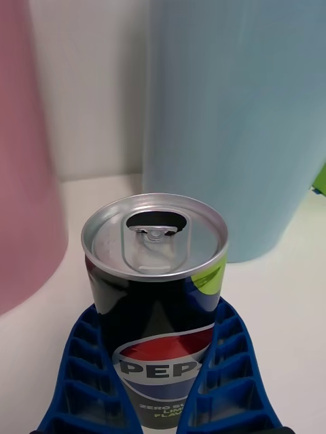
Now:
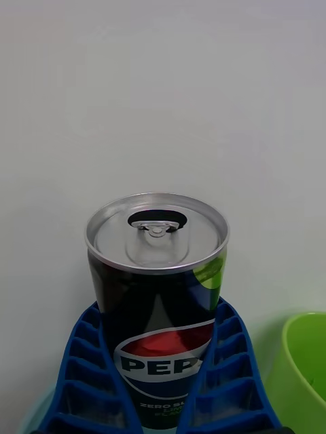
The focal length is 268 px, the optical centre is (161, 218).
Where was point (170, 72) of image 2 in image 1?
out of view
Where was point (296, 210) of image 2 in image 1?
out of view
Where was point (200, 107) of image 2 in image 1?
out of view
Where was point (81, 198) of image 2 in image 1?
out of view
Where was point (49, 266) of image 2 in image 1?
out of view
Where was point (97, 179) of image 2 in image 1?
out of view
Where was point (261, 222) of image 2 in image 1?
out of view
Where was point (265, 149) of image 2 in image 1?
out of view
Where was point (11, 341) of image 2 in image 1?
out of view
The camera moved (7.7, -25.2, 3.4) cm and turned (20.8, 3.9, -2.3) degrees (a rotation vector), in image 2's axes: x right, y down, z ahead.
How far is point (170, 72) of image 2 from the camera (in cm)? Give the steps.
Same point in image 1: out of view, so can't triangulate
Depth by eye ≈ 17.3 cm
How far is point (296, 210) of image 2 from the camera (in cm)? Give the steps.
Same point in image 1: out of view, so can't triangulate
Depth by eye ≈ 25.7 cm
